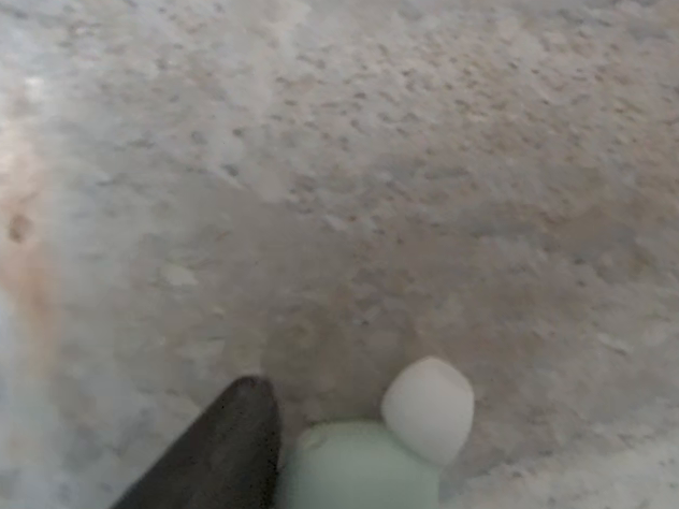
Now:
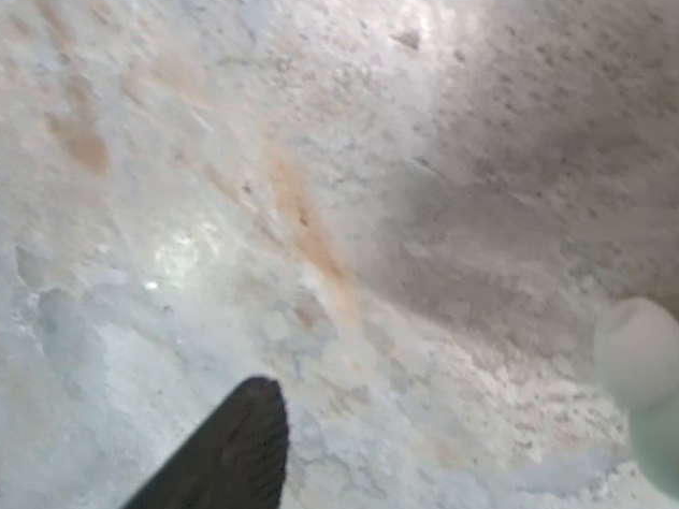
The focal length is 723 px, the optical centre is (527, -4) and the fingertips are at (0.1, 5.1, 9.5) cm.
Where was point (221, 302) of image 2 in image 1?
out of view
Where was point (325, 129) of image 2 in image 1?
[110, 118]
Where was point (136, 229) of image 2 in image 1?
out of view
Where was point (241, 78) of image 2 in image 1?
[1, 33]
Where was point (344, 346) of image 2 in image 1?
[5, 414]
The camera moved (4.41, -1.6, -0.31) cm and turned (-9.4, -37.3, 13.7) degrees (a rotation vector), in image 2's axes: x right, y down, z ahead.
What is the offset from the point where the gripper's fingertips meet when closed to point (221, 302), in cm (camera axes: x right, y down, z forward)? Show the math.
Same point in image 1: out of view, so can't triangulate
Depth by eye ~ 12.3 cm
Right of the camera ~ -5.2 cm
Down from the camera ~ 4.8 cm
From the fingertips = (right, down, depth) - fingertips = (-5.2, 4.8, 12.3) - (0.1, 5.1, 9.5) = (-5.3, -0.3, 2.8) cm
Would closing now pinch that exact spot? no
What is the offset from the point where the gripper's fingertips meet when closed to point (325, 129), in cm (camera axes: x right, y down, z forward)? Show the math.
Same point in image 1: (110, 118)
Lens distortion: small
With the camera's turn undone = (110, 118) rotated by (9.4, 37.3, -13.7) degrees = (640, 17)
Disparity in x = 640 - 325 = 315 px
Pixels from centre = 640 - 527 = 113 px
Depth = (focal length * move right - pixels from centre * move ahead) / disparity = (723 * 4.41 - 113 * (-0.31)) / 315 = (3188.43 - (-35.03)) / 315 = 3223.46 / 315 = 10.2 cm
Right of the camera ~ -2.8 cm
Down from the camera ~ 1.7 cm
From the fingertips = (right, down, depth) - fingertips = (-2.8, 1.7, 10.2) - (0.1, 5.1, 9.5) = (-2.9, -3.4, 0.7) cm
Would closing now pinch that exact spot? no
